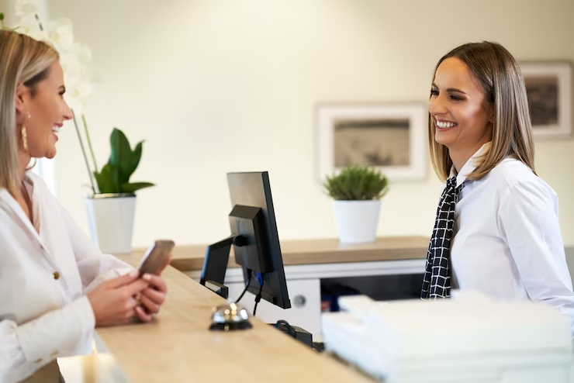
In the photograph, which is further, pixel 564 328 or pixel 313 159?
pixel 313 159

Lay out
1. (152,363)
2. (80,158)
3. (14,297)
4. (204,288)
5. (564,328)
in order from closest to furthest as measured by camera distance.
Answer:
(564,328)
(152,363)
(14,297)
(204,288)
(80,158)

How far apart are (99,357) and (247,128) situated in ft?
12.2

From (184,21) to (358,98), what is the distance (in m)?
1.42

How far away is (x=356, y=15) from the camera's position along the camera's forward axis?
5633mm

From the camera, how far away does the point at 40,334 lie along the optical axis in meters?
1.56

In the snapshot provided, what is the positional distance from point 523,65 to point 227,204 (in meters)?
2.60

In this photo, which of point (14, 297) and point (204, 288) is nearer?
point (14, 297)

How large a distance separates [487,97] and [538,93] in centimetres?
393

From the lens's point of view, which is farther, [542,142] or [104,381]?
[542,142]

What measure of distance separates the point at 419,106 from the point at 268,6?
1.38 meters

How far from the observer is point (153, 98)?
5309 mm

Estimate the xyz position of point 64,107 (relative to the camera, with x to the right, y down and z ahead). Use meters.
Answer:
(-0.57, -0.21, 1.88)

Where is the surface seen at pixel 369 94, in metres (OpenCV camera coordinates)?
(0.63, -0.74, 5.66)

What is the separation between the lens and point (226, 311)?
154cm

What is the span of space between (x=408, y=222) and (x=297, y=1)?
74.3 inches

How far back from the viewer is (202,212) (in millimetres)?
5410

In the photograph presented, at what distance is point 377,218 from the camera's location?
3.30m

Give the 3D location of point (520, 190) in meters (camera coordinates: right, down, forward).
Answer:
(0.67, 0.00, 2.12)

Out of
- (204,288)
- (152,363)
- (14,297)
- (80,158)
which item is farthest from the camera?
(80,158)

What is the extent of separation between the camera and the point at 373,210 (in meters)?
3.25

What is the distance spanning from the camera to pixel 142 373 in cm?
120

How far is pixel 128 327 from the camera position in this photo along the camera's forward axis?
1.64 meters
